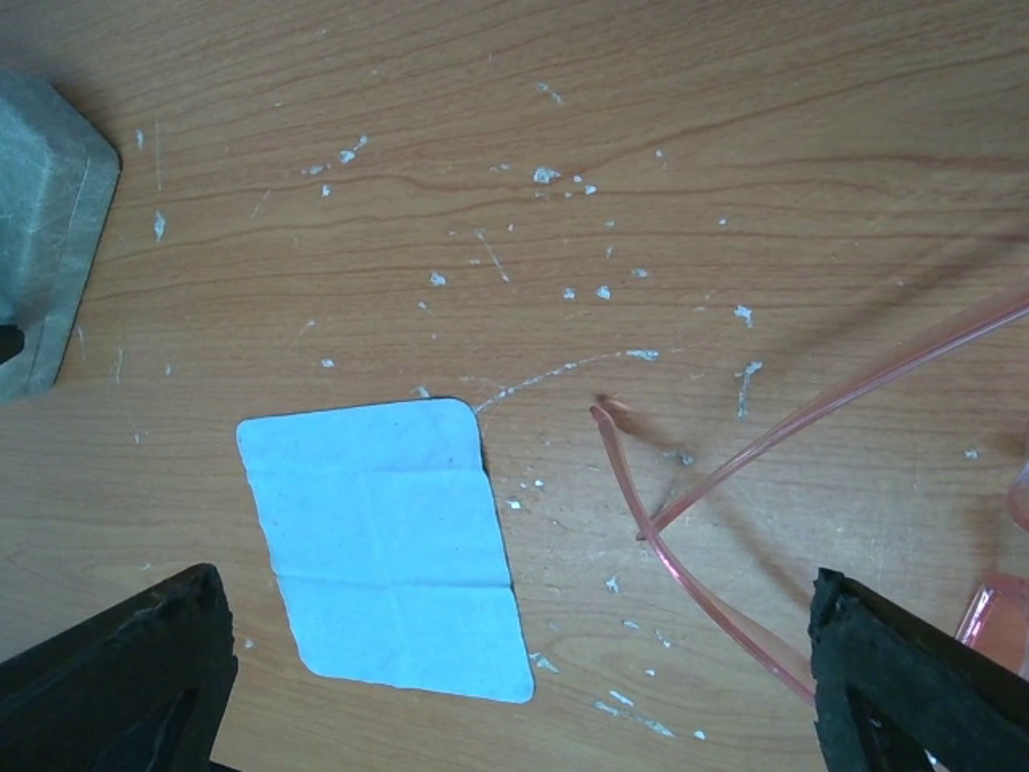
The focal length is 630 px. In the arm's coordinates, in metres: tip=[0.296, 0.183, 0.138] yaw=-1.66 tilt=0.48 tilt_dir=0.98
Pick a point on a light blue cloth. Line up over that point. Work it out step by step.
Light blue cloth: at (377, 510)
Going straight down, the gripper lands at: (688, 390)
Offset right in the picture: about -0.131 m
Offset up in the picture: about -0.069 m
Picture right, in the arm's axes = (cos(yaw), sin(yaw)) = (cos(-1.66), sin(-1.66)) = (-0.089, -0.996)
Picture up, in the arm's axes = (-sin(yaw), cos(yaw)) = (0.996, -0.089)
Move = offset right * picture right + offset up * picture up = -0.131 * (-0.089, -0.996) + (-0.069) * (0.996, -0.089) = (-0.057, 0.137) m
New position = tip + move = (0.296, 0.183) + (-0.057, 0.137) = (0.239, 0.320) m
Length of the move = sqrt((-0.057)^2 + 0.137^2) = 0.148 m
Lined up before moving (within 0.02 m)? 0.148 >= 0.02, so no
